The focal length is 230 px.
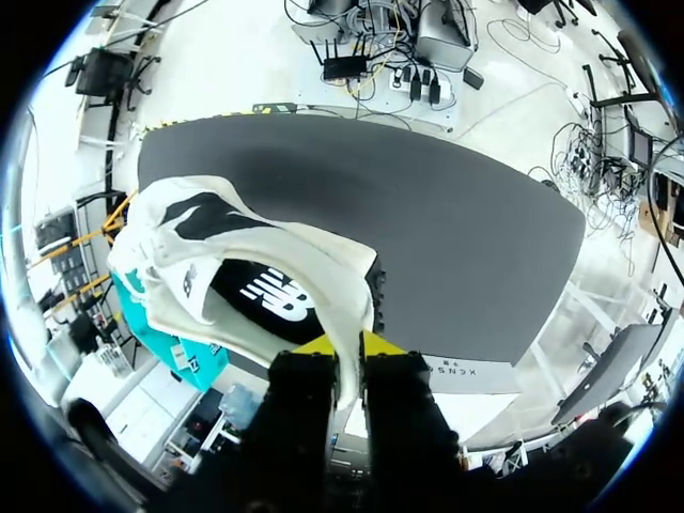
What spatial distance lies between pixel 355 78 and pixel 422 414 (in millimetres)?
1110

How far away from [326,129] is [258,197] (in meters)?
0.176

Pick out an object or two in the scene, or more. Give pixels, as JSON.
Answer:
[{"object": "shoe", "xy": [247, 268]}]

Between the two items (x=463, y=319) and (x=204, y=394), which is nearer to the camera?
(x=463, y=319)

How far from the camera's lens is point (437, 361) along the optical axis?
1.367 feet

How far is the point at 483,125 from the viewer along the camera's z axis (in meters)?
0.838

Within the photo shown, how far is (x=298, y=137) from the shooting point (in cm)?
34.1

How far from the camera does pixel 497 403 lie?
33.9 centimetres

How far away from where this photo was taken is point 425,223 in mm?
349

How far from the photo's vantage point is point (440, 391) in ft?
1.127

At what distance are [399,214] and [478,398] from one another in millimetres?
411

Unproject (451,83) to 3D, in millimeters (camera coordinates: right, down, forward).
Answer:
(463, -742, 711)

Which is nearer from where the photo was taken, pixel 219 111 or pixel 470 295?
pixel 470 295

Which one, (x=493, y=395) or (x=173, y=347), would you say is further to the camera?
(x=173, y=347)

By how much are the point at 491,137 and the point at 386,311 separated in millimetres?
1035

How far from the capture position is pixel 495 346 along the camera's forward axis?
0.399m

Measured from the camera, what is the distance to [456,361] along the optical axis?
0.418 metres

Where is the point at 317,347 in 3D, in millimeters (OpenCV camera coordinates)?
(-13, 44, 95)
